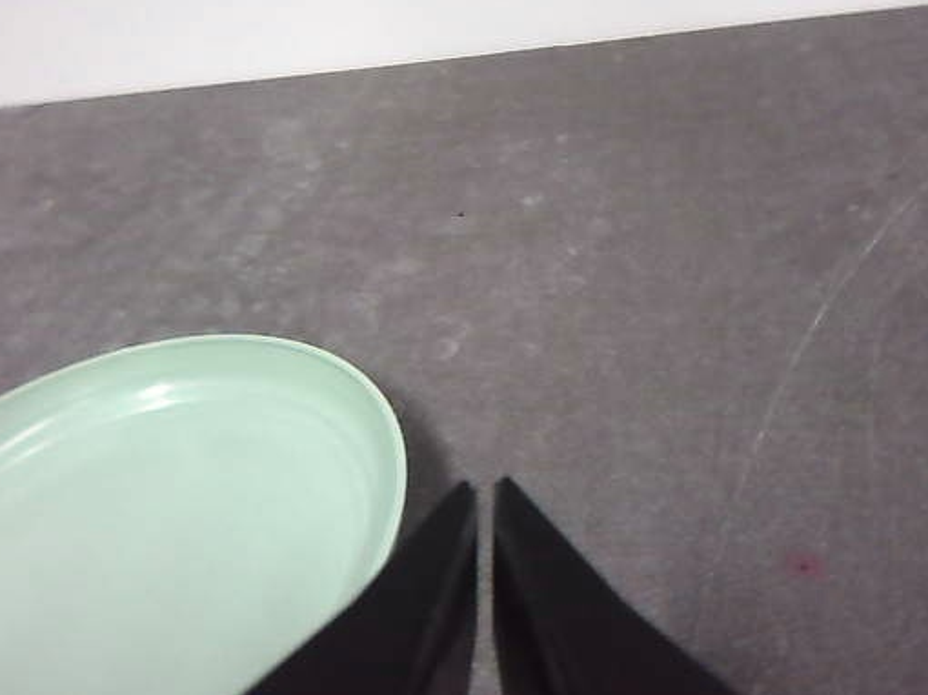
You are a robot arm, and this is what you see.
Please say distance from gripper finger tip until the green plate at (121, 532). Report lengths in centimetres. A rough figure will do. Just the number.
=> 22
How far from the camera would you say the faint pale scratch at (823, 312) is, in centimetres? A rough figure will do. Just the number.
=> 35
For alignment with the faint pale scratch at (823, 312), what lateral step should the arm take, in centimetres? A rough figure will do. Just the number. Use signs: + is right.
=> 14
